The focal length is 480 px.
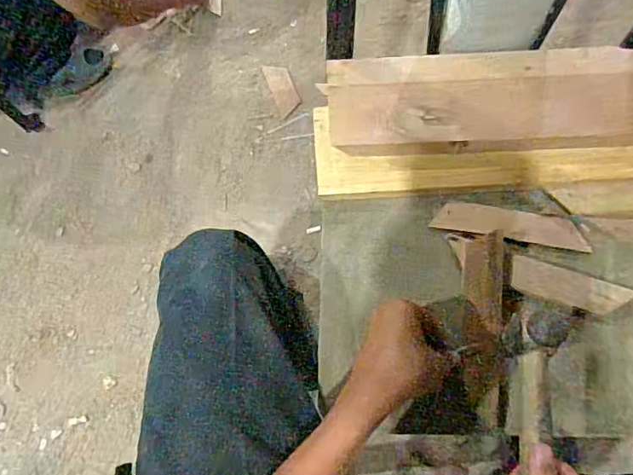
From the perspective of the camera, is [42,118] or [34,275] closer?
[34,275]

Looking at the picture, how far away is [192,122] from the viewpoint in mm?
1051

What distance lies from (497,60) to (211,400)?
0.454 meters

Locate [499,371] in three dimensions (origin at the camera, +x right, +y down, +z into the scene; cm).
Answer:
(16.8, 12.3, 45.1)

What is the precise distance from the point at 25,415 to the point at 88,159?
52.5 centimetres

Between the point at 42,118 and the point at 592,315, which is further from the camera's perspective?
the point at 42,118

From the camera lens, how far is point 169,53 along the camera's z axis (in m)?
1.117

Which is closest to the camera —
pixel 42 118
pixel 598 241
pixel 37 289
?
pixel 598 241

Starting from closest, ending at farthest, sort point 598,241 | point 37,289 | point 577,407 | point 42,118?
point 577,407 → point 598,241 → point 37,289 → point 42,118

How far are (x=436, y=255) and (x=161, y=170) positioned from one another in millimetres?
703

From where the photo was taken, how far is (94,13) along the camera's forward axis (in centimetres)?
107.2

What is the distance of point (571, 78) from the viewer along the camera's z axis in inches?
20.86

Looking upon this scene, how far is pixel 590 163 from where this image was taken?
0.515 m

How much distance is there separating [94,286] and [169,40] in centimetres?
61.2

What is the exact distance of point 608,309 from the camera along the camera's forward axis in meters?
0.476

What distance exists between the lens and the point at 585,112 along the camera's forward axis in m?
0.524

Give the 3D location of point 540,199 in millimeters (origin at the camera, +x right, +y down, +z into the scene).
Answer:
(235, -41, 517)

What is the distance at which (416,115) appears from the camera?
0.517 meters

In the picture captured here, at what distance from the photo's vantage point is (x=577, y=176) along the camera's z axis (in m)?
0.515

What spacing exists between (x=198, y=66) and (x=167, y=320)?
0.859 meters

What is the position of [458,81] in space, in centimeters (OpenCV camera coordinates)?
(15.3, -16.9, 52.5)

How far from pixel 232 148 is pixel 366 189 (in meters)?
0.586

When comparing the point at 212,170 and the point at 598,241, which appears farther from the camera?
the point at 212,170
